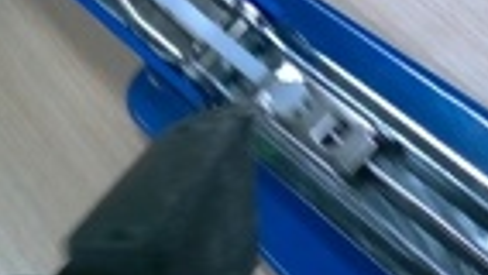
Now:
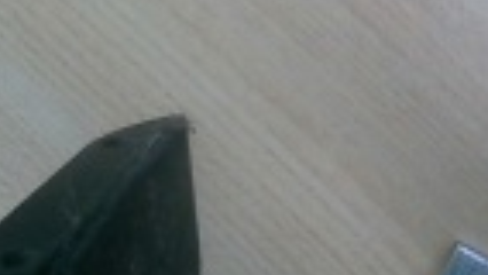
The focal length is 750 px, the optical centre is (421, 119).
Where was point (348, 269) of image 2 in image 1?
out of view
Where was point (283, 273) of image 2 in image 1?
out of view
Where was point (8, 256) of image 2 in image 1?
on the gripper
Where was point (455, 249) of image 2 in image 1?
out of view
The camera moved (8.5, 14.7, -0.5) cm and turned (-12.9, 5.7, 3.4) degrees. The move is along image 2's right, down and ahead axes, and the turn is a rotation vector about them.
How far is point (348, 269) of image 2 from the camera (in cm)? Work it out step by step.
Match in image 1: out of view, so can't triangulate
Estimated depth ≈ 14.4 cm
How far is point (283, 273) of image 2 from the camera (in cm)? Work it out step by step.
Match in image 1: out of view, so can't triangulate
Estimated depth ≈ 14.5 cm
